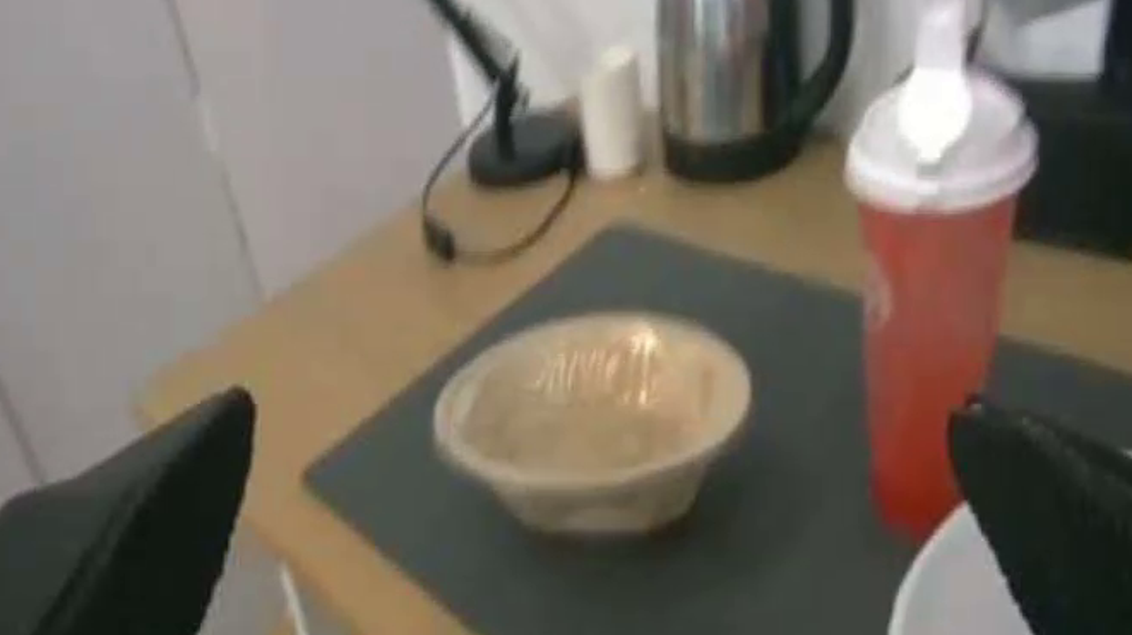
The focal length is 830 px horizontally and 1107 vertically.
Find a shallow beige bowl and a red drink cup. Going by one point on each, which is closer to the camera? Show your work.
Shallow beige bowl: pixel (595, 413), depth ≈ 59.8 cm
Red drink cup: pixel (939, 298), depth ≈ 42.8 cm
Comparison: 42.8 < 59.8
Closer: red drink cup
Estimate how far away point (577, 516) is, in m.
0.538
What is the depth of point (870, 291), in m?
0.456
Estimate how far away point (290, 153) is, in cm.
136.0
